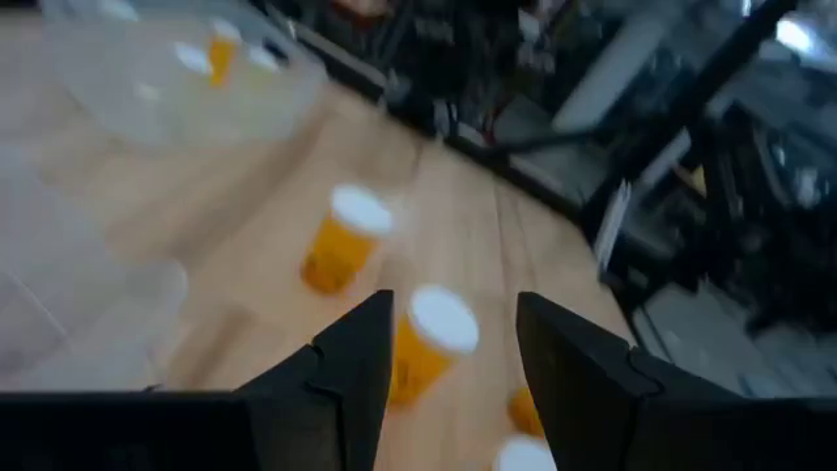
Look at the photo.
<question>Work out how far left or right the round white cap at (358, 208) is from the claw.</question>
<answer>5 centimetres to the left.</answer>
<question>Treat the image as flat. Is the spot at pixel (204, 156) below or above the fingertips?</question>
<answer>Above.</answer>
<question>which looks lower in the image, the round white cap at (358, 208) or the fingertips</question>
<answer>The fingertips.</answer>
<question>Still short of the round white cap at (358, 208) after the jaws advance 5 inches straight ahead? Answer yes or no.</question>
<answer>Yes.</answer>
